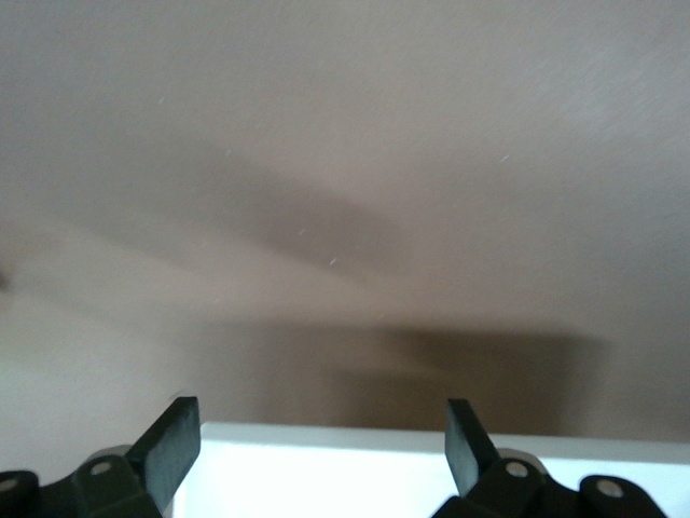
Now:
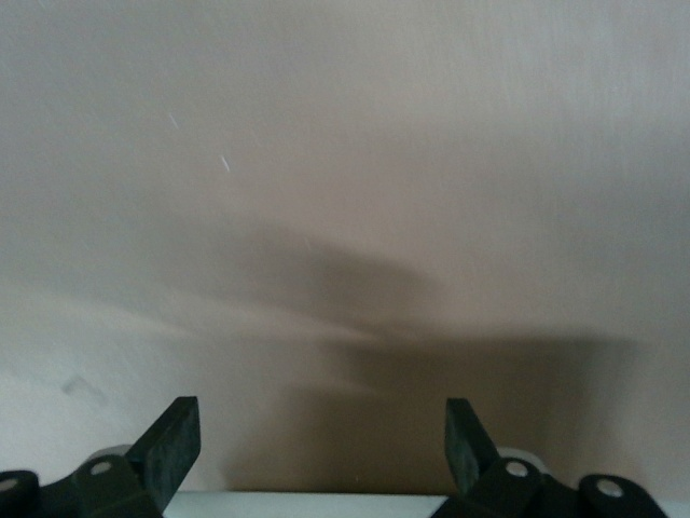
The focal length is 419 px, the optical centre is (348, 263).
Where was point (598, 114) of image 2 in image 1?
[582, 258]
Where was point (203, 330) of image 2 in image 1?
[290, 365]
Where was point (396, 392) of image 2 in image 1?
[425, 418]
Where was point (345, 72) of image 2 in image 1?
[423, 217]
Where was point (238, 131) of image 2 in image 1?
[345, 242]
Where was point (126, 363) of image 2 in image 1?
[225, 382]
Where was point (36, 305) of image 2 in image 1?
[166, 337]
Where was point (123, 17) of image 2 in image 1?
[282, 169]
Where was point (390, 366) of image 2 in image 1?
[424, 400]
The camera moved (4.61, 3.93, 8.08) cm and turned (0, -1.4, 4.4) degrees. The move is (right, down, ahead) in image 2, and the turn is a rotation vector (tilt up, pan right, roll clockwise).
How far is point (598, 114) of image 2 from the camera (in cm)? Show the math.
Match in image 1: (582, 258)
Lens distortion: small
Without the rotation = (582, 258) rotated by (0, 1.4, -4.4) degrees = (595, 239)
Parallax in y = 239 - 114 = 125 px
Pixels from centre = 239 - 263 = -24 px
Depth = (focal length * move down - pixels from centre * move ahead) / parallax = (419 * 3.93 - (-24) * 8.08) / 125 = (1646.67 - (-193.92)) / 125 = 1840.59 / 125 = 14.7 cm
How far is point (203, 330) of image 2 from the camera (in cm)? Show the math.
Match in image 1: (290, 365)
Lens distortion: small
Without the rotation = (290, 365) rotated by (0, 1.4, -4.4) degrees = (308, 368)
Parallax in x = 308 - 203 = 105 px
Pixels from centre = 308 - 348 = -40 px
Depth = (focal length * move right - pixels from centre * move ahead) / parallax = (419 * 4.61 - (-40) * 8.08) / 105 = (1931.59 - (-323.2)) / 105 = 2254.79 / 105 = 21.5 cm
